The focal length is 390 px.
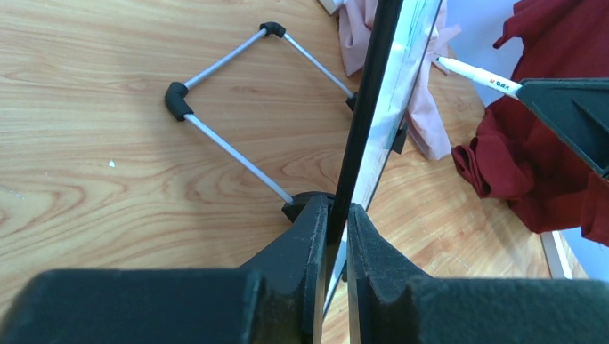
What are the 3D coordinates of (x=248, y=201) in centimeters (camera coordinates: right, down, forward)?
(-3.4, 1.8, 24.2)

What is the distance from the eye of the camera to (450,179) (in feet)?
1.518

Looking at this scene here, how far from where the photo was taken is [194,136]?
9.33 inches

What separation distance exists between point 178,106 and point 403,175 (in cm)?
23.8

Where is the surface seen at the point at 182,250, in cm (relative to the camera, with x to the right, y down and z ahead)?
(-6.1, 3.9, 19.9)

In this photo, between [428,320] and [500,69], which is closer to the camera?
[428,320]

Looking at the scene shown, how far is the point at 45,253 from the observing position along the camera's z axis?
0.162 m

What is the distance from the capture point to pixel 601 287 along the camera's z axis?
33mm

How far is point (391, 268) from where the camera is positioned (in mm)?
81

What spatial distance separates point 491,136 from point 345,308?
16.26 inches

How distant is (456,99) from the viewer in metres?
0.633

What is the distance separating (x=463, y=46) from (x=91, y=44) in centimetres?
76.3

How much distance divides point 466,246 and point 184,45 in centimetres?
33.7

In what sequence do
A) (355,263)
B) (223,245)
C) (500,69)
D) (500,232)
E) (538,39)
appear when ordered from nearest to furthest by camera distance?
1. (355,263)
2. (223,245)
3. (500,232)
4. (538,39)
5. (500,69)

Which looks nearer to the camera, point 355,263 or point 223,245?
point 355,263

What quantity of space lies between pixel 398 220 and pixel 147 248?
0.220m

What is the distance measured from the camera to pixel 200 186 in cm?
22.4

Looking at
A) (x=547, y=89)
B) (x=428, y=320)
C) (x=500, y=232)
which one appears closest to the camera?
(x=428, y=320)

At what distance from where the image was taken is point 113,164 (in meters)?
0.197

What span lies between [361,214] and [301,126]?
0.647ft

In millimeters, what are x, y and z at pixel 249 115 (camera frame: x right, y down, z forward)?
(-38, -41, 278)

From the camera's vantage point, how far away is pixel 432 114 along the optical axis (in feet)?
1.467

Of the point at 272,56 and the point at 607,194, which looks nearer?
the point at 272,56
